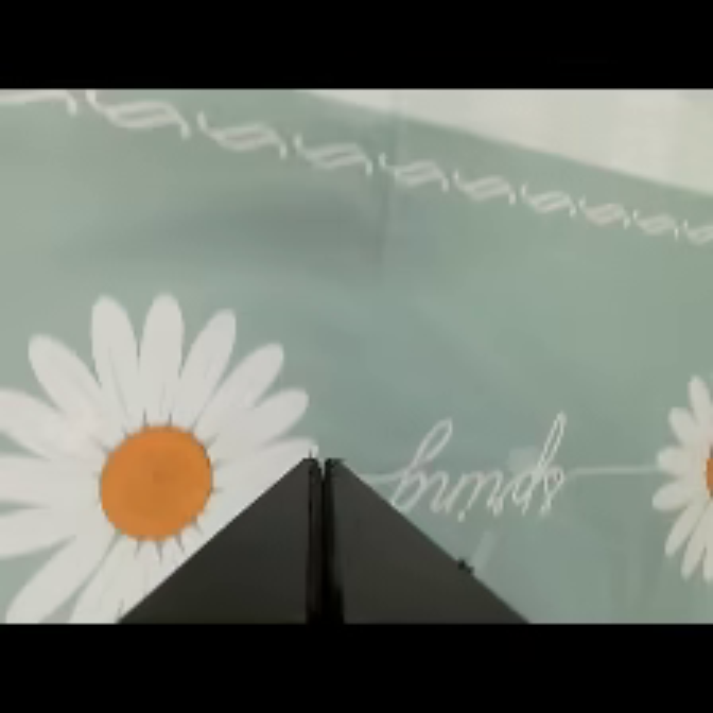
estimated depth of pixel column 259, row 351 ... 267 millimeters
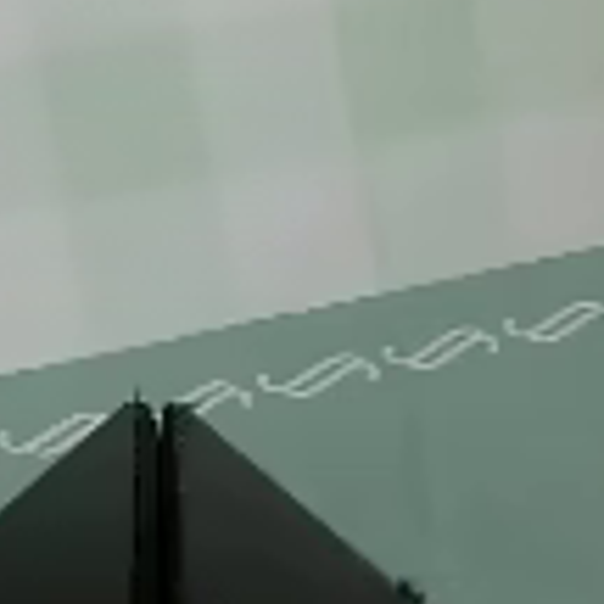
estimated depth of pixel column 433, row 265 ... 367 millimeters
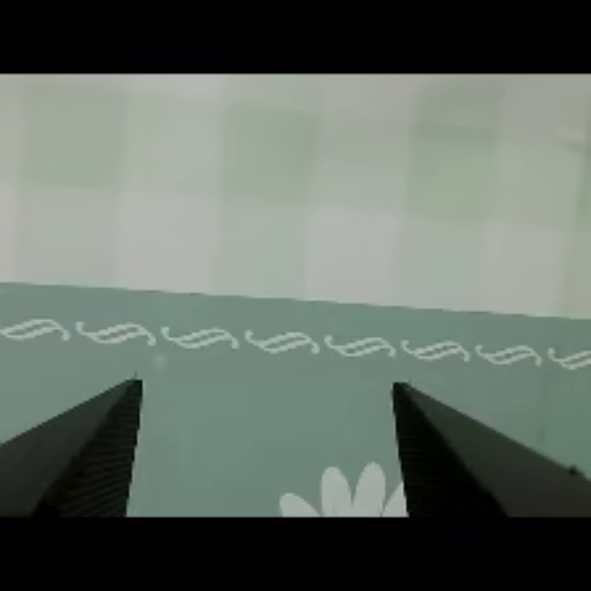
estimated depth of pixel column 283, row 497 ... 284 millimeters
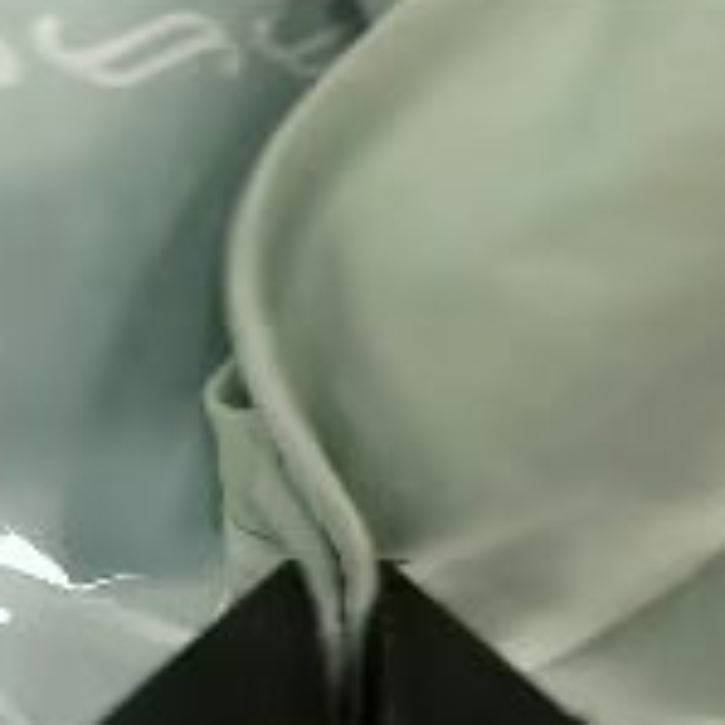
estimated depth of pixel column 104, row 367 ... 175 millimeters
